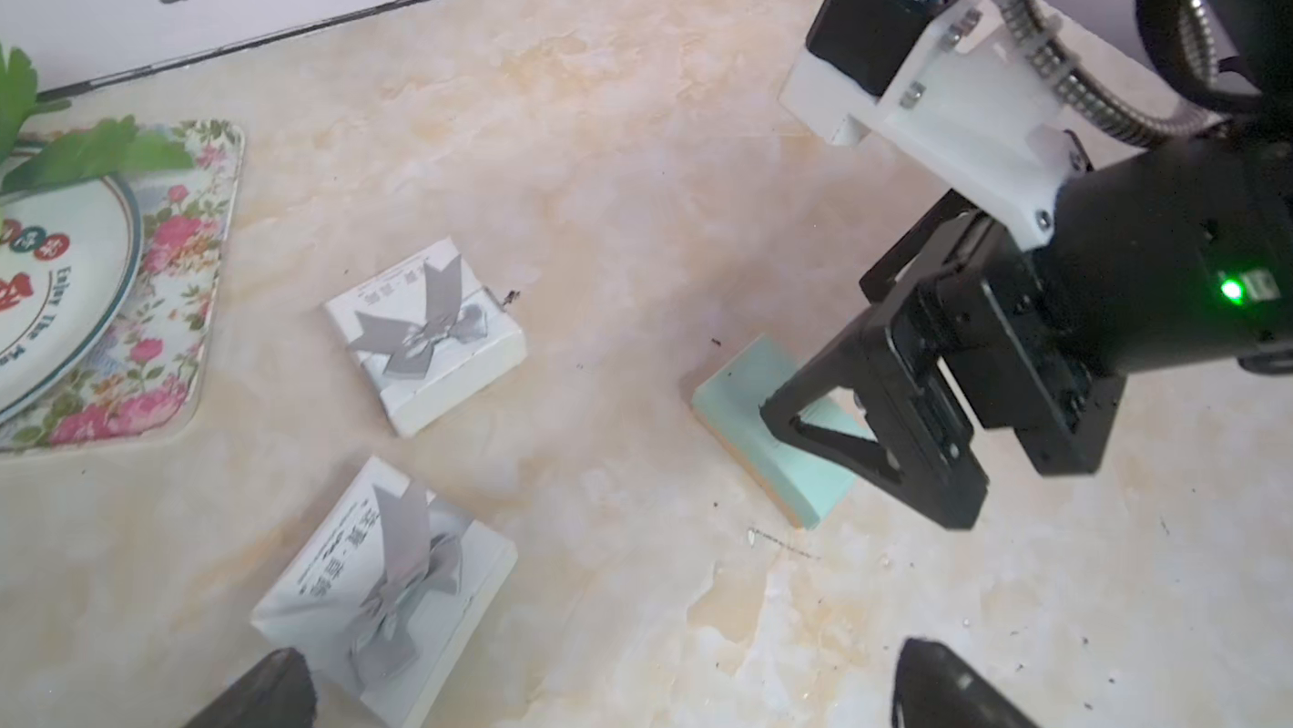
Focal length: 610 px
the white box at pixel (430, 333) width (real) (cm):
7.0
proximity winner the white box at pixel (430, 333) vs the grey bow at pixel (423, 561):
grey bow
